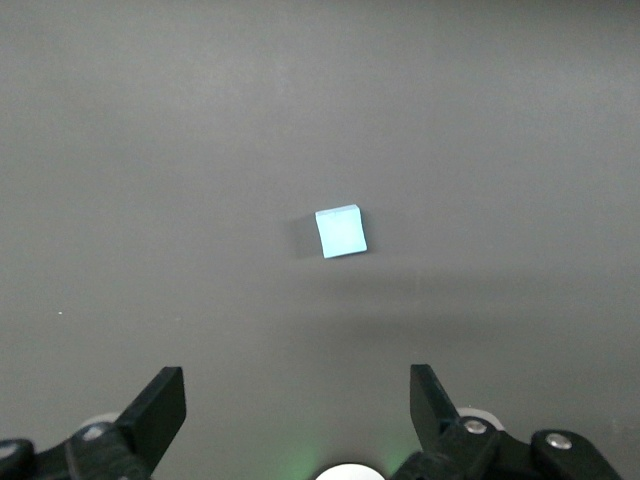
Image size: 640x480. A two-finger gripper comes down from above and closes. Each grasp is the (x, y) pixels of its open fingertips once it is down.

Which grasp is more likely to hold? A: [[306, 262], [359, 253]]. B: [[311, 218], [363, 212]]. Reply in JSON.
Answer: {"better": "B", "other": "slips"}

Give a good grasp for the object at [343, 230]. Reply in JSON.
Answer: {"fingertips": [[313, 234], [367, 224]]}

